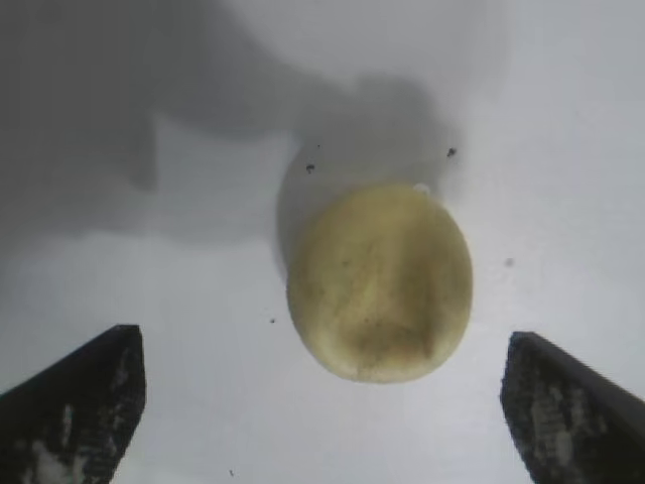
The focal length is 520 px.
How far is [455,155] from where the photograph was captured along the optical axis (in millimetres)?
160

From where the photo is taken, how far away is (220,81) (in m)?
0.159

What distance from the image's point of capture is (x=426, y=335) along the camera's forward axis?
139 millimetres

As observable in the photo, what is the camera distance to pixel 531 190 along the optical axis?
162 mm

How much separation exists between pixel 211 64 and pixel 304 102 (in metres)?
0.031

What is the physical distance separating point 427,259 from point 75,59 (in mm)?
121

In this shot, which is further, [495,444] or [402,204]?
[495,444]

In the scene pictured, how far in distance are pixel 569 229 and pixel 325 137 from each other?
0.269 feet

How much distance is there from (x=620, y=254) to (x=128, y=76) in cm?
16.3

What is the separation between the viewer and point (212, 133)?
162 mm

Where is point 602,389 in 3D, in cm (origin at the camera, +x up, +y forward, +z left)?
(-2.8, 9.3, -4.9)

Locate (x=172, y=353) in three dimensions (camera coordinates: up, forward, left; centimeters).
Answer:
(-4.1, 17.4, 5.1)

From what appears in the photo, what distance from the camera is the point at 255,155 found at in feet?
0.532

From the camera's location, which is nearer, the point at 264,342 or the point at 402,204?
the point at 402,204

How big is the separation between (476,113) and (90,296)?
0.137 metres

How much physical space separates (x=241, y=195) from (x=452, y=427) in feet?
0.343

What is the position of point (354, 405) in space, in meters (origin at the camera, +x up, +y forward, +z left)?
(-0.059, 0.175, -0.010)

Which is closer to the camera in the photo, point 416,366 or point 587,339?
point 416,366

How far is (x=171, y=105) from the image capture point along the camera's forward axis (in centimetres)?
16.0

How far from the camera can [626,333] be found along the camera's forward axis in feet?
0.555

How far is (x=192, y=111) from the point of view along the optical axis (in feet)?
0.527
